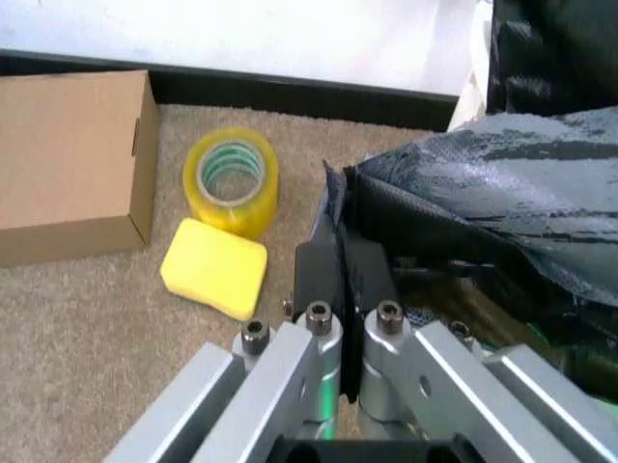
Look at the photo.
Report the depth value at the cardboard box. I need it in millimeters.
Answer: 374 mm
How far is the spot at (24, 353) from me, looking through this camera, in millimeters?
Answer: 328 mm
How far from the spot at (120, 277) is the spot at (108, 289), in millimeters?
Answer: 16 mm
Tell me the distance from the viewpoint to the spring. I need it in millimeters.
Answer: Not in view
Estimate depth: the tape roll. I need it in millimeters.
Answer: 444 mm
